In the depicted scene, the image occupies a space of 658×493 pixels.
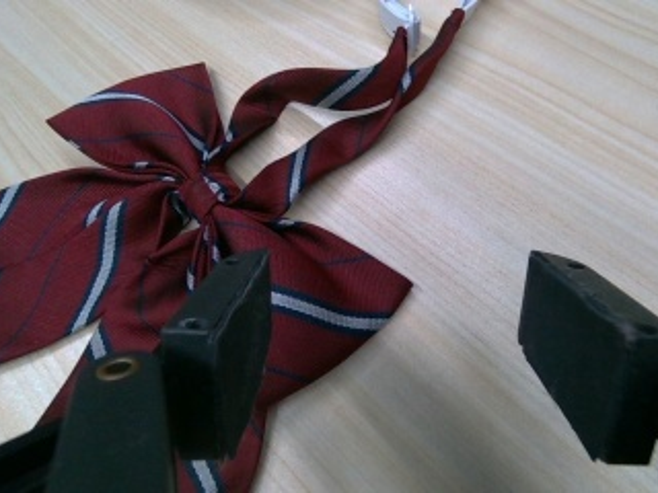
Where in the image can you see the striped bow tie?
(165, 220)

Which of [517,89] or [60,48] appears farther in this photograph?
[60,48]

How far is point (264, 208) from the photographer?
14.2 centimetres

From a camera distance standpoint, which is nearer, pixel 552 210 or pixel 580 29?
pixel 552 210

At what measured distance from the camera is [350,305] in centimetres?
12.9

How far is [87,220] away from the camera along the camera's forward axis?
0.512 feet

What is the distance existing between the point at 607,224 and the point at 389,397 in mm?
84

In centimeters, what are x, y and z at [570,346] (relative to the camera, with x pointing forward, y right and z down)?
(7.4, 4.1, 1.7)

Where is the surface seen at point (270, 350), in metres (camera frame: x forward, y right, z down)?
(0.124, -0.016, 0.028)

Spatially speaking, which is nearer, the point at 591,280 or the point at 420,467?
the point at 591,280

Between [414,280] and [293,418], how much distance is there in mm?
53

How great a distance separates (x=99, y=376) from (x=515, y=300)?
4.25 inches

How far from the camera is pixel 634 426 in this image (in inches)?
2.48

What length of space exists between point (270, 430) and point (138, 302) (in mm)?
57

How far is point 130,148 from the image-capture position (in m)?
0.156

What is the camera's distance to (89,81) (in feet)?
0.619

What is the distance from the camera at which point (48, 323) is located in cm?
14.6

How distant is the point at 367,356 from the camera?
0.423 feet
